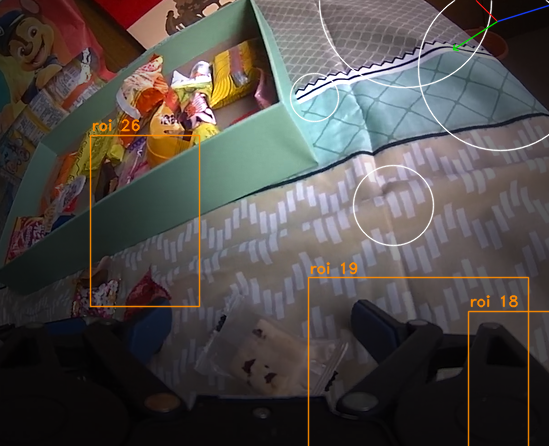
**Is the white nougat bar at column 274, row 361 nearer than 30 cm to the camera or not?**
yep

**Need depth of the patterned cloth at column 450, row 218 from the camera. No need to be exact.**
17 cm

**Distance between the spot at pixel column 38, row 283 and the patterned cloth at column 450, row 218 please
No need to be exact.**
40 cm

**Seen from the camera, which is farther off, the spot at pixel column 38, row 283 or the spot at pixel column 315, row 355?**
the spot at pixel column 38, row 283

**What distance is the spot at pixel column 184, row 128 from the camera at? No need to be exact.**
28 cm

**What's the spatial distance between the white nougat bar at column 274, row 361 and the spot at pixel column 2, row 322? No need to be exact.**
42 cm

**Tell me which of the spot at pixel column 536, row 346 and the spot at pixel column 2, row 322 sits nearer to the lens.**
the spot at pixel column 536, row 346

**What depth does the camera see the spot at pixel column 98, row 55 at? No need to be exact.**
40 cm

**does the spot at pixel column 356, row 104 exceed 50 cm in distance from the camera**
nope

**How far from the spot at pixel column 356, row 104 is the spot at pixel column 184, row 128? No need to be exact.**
15 cm

